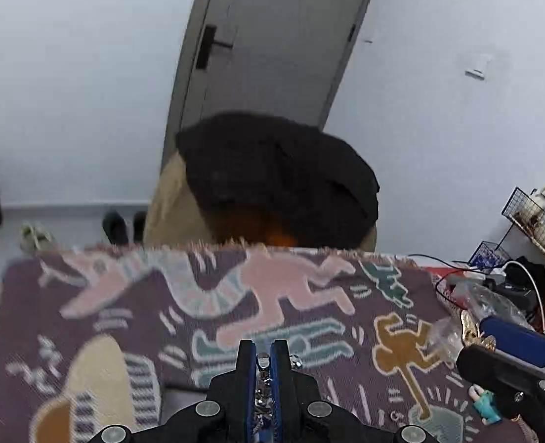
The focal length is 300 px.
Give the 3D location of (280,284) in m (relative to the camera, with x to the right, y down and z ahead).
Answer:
(0.013, 0.095, 0.456)

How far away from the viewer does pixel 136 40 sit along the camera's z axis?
1.155 m

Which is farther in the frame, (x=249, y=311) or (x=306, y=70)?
(x=306, y=70)

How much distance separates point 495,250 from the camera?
0.756 meters

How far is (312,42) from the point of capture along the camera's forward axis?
1.448m

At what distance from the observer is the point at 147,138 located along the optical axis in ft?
4.830

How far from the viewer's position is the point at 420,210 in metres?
1.126

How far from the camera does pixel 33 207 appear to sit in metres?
1.376

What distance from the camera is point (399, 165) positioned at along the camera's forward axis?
1236mm

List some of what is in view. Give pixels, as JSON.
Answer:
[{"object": "silvery beaded chain", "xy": [263, 394]}]

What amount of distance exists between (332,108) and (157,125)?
98.5 cm

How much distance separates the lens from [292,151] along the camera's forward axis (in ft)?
2.127

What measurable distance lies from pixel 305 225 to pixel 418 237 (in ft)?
2.294

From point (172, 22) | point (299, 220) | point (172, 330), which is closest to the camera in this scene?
point (172, 330)

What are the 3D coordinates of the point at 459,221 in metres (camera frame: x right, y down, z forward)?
(0.673, -0.026, 0.955)

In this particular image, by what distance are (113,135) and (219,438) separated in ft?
5.350

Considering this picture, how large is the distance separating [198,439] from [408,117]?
4.540 feet

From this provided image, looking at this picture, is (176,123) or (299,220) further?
(176,123)
